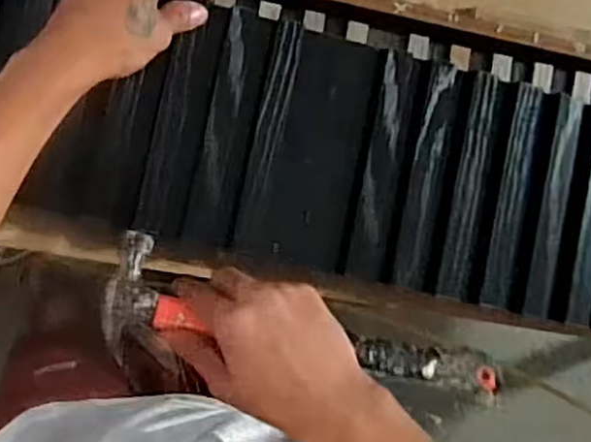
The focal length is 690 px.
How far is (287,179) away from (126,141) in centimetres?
12.5

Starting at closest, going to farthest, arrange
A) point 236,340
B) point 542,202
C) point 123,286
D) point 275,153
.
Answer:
point 236,340
point 123,286
point 275,153
point 542,202

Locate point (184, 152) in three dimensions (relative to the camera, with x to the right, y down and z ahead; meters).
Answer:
(-0.081, -0.050, 0.495)

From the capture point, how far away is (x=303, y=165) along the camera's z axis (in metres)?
0.531

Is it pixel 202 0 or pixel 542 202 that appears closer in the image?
pixel 202 0

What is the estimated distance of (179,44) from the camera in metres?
0.485

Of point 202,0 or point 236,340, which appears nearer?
point 236,340

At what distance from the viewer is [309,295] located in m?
0.455

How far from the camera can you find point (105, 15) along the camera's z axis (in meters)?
0.391

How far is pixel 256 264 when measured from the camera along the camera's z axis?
51.9 cm

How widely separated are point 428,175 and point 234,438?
242mm

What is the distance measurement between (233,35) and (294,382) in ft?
0.808

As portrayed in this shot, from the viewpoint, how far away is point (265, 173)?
520 mm

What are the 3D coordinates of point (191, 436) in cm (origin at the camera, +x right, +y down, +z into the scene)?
(-7.4, 14.8, 48.9)

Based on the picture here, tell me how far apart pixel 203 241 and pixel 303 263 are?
0.080 metres

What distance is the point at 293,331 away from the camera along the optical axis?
1.407 feet

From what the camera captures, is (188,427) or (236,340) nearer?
(236,340)

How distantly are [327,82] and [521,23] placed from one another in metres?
0.180

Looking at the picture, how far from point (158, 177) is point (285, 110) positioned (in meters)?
0.109

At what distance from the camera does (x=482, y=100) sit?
566 mm

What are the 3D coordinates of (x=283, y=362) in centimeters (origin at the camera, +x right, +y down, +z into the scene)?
(-0.9, 8.1, 41.8)

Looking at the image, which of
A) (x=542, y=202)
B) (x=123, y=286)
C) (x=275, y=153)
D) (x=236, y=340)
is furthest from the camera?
(x=542, y=202)

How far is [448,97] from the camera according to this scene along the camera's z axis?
1.819ft
